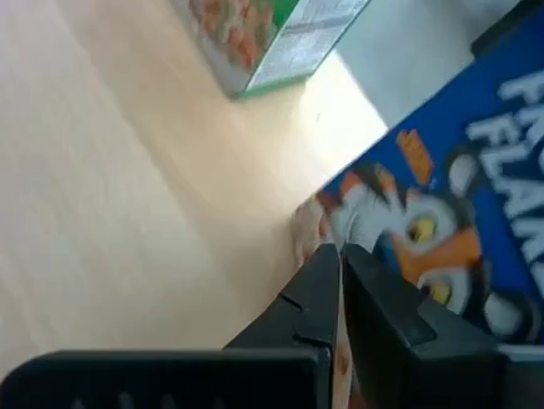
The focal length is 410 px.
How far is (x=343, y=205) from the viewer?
0.117 metres

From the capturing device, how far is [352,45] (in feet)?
5.763

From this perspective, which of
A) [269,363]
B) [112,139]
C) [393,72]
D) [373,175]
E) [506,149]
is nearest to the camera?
[269,363]

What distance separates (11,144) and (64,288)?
4.5cm

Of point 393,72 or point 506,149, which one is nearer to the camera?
point 506,149

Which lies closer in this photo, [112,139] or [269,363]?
[269,363]

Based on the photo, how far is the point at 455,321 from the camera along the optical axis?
0.210 feet

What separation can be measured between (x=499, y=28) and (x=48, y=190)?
249.1 centimetres

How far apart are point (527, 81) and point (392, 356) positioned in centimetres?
5.7

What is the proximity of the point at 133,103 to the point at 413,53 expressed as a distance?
2.035m

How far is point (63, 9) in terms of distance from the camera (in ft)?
0.477

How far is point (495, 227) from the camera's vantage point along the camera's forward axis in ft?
0.258

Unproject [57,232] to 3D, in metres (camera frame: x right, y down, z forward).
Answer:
(-0.059, 0.008, 0.119)

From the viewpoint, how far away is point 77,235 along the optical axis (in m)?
0.121

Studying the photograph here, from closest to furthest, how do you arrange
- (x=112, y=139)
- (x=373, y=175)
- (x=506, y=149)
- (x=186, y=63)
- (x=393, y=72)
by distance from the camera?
1. (x=506, y=149)
2. (x=373, y=175)
3. (x=112, y=139)
4. (x=186, y=63)
5. (x=393, y=72)

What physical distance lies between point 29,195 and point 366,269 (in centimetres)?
9.5

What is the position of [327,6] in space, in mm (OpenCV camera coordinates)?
(18, -64, 133)

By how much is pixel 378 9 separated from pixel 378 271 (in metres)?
2.149

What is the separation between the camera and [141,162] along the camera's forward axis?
0.447 ft

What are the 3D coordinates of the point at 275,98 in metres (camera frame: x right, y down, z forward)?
(0.002, -0.043, 0.169)

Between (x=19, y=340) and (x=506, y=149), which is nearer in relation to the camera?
(x=506, y=149)

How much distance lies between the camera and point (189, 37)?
0.163 meters

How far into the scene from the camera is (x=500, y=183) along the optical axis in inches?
3.08
